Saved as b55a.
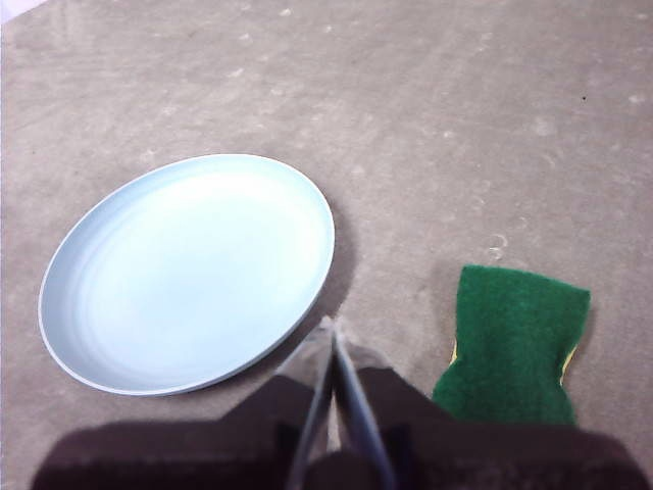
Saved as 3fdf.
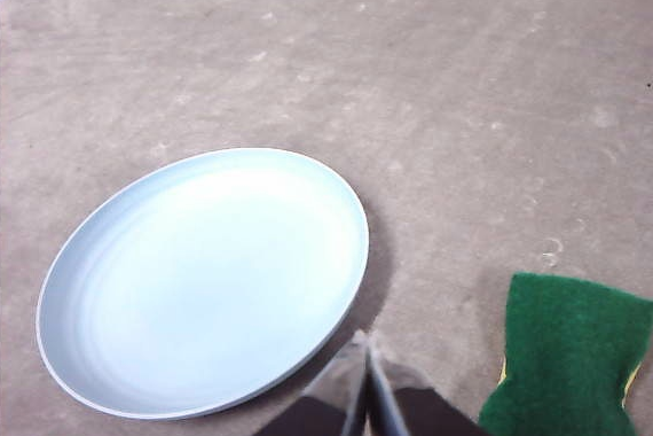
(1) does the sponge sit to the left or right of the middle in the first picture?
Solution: Right.
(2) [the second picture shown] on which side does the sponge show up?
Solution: Right.
